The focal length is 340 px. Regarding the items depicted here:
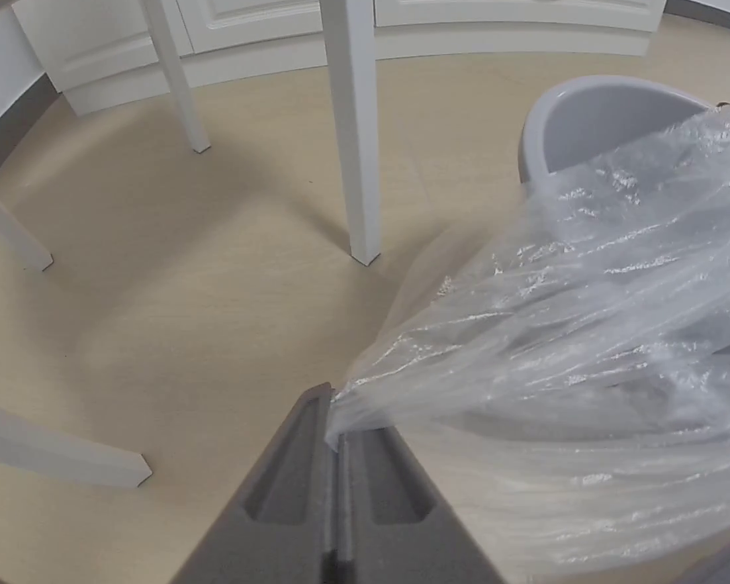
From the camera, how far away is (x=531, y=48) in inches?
25.75

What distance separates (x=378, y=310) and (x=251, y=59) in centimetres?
62.9

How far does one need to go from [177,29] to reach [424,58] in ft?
1.819

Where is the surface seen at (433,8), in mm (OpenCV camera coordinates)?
(159, -576, 553)

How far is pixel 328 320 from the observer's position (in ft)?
1.189

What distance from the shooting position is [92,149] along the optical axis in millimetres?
546

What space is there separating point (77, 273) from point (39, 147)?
21.09 inches

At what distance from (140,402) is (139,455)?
0.194ft

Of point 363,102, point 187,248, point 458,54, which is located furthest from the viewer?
point 458,54

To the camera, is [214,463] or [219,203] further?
[219,203]

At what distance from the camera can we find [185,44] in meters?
0.541

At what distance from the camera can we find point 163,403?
0.319m

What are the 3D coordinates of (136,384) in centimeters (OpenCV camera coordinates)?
(-24.1, 11.0, 32.7)

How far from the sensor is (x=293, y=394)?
33.0 cm

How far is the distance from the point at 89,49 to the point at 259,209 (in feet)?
2.022

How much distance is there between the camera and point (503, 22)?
1.948 ft

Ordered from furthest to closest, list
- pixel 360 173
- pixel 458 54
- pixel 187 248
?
pixel 458 54
pixel 187 248
pixel 360 173

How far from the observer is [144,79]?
59.1 cm

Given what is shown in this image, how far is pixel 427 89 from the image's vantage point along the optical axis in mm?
583

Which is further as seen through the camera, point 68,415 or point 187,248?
point 187,248

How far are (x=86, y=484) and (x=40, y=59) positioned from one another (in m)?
0.884

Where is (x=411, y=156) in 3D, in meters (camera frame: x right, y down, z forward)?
(0.073, -0.200, 0.487)
